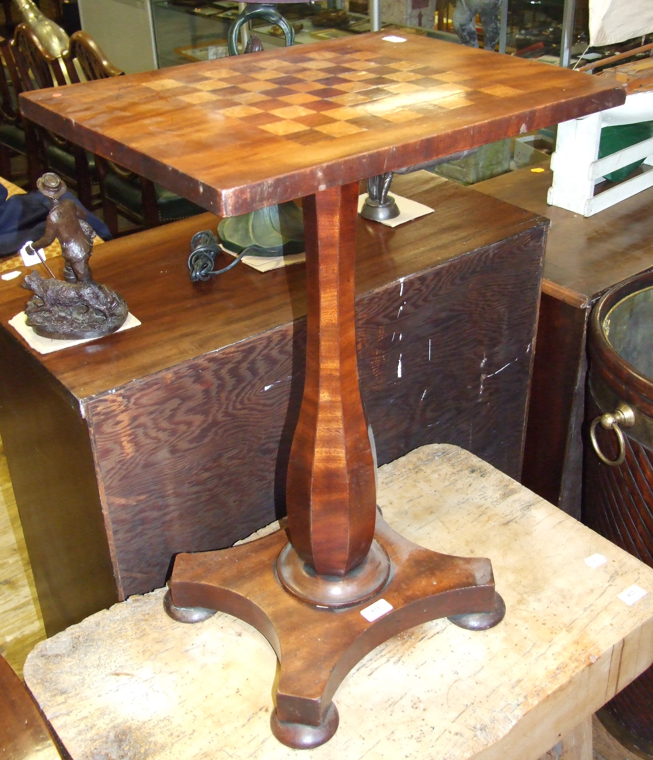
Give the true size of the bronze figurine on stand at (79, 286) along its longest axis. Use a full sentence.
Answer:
A ruler laid along the bronze figurine on stand at (79, 286) would read about 0.7 ft.
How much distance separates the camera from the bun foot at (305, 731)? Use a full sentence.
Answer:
The distance from the camera to the bun foot at (305, 731) is 5.2 ft.
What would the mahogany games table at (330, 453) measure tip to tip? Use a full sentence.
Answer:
The span of the mahogany games table at (330, 453) along its longest direction is 2.6 ft.
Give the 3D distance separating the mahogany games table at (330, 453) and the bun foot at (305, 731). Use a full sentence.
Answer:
The direct distance between the mahogany games table at (330, 453) and the bun foot at (305, 731) works out to 1.1 ft.
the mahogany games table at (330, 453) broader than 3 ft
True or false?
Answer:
false
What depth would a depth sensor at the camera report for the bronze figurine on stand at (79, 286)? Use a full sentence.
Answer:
Looking through the camera, the bronze figurine on stand at (79, 286) is about 5.7 ft away.
